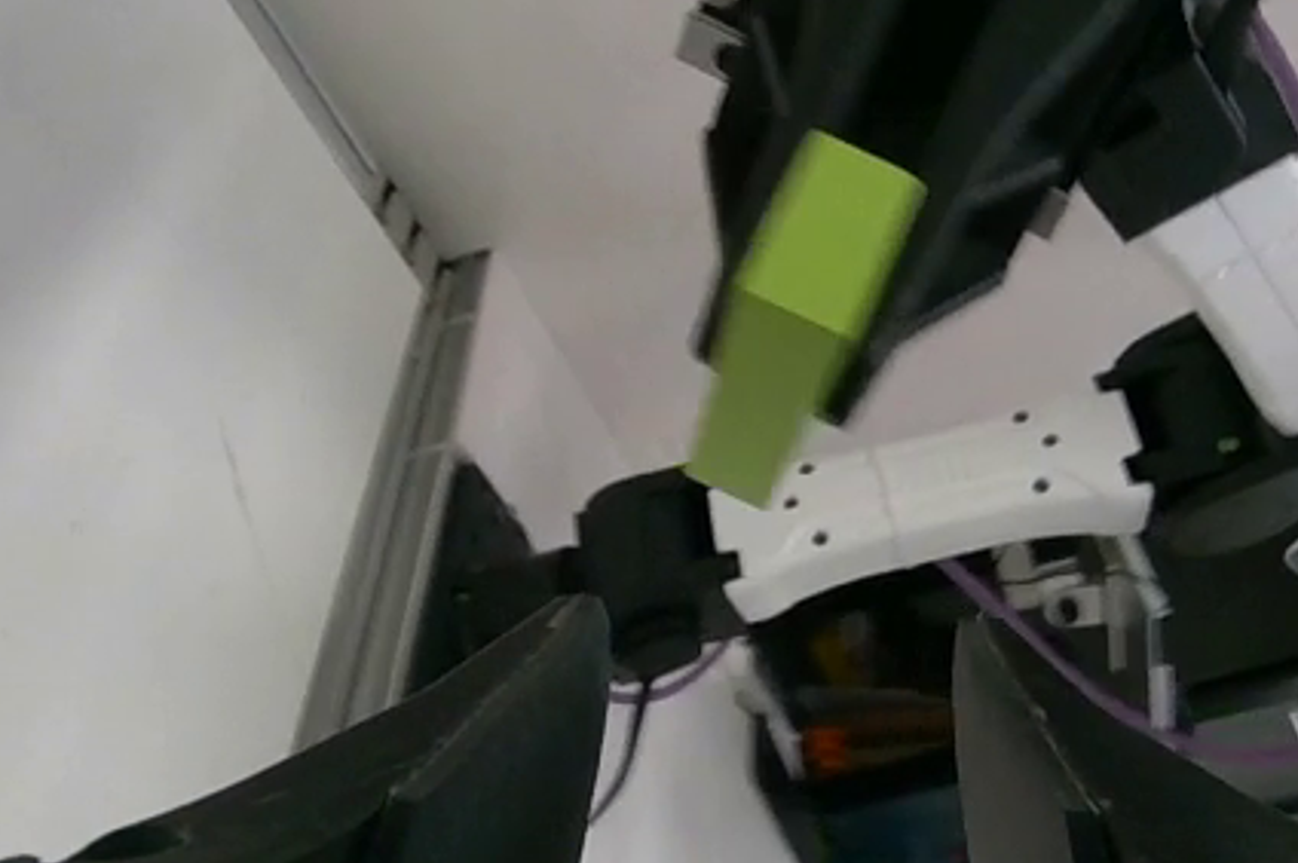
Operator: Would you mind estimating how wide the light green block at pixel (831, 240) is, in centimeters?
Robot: 1.5cm
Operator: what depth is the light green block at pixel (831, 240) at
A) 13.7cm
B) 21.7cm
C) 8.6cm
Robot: A
